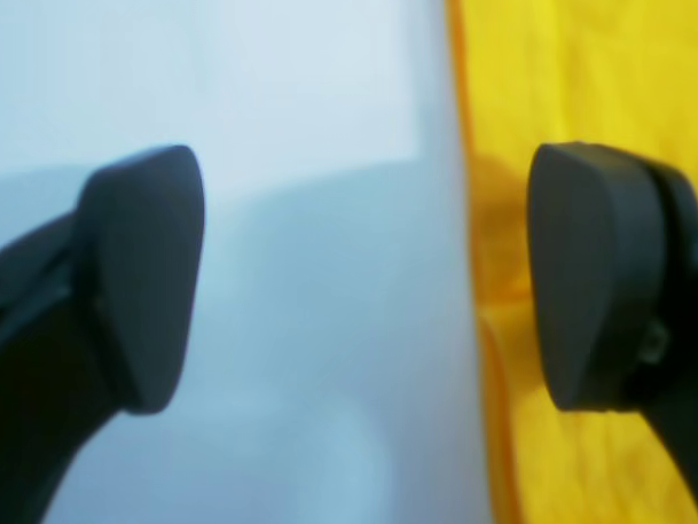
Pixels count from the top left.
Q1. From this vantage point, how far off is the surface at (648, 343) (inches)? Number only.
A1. 3.1

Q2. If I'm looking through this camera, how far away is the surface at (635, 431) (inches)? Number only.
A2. 5.2

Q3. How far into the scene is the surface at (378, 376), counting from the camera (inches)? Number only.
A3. 5.3

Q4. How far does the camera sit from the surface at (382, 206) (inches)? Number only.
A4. 5.1

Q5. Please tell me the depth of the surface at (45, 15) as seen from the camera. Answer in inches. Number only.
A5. 5.3

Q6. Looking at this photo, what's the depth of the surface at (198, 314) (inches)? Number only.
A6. 5.5

